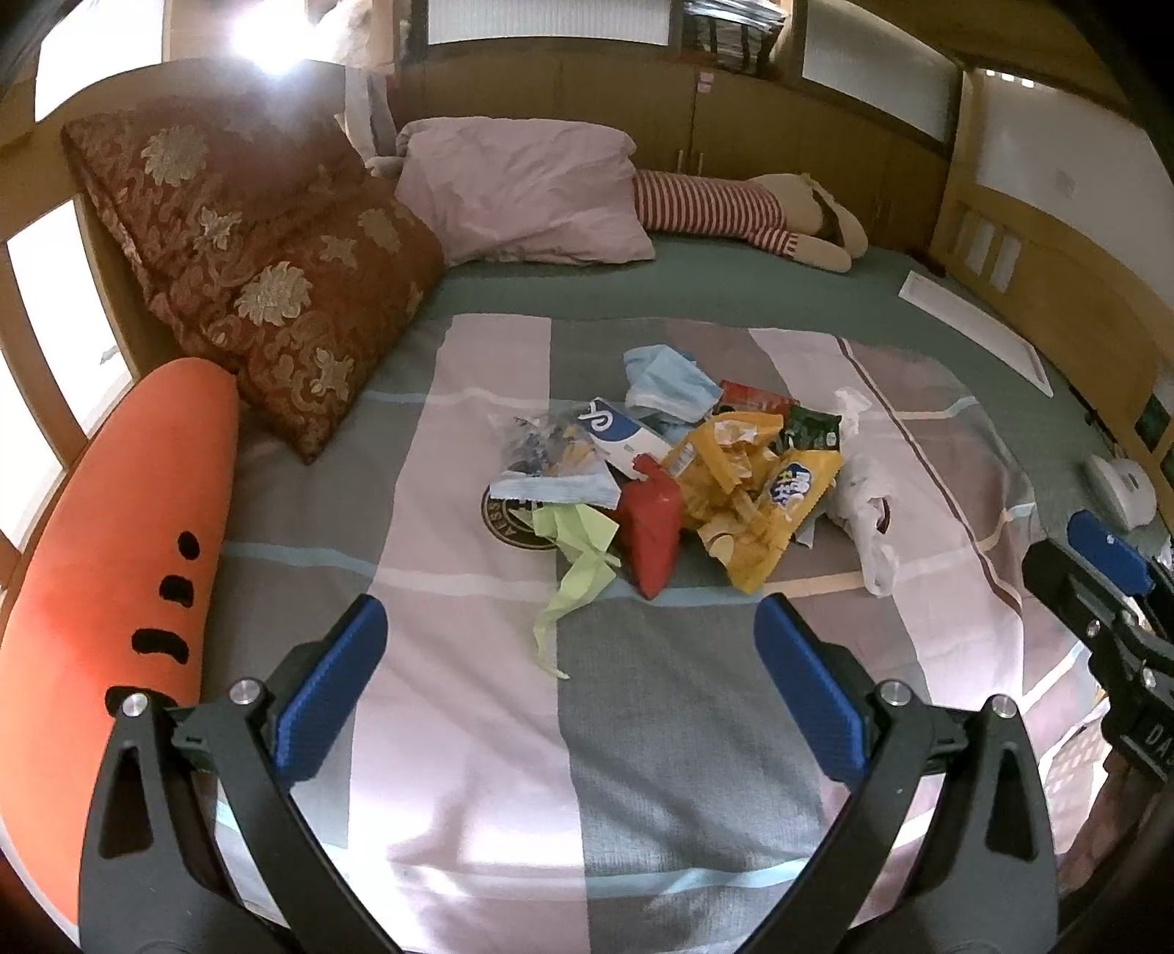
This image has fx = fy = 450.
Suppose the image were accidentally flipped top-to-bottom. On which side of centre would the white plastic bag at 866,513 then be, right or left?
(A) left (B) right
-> (B)
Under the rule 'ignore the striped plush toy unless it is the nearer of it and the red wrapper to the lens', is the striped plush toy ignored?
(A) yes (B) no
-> (A)
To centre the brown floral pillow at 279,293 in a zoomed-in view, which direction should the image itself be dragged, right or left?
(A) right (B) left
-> (A)
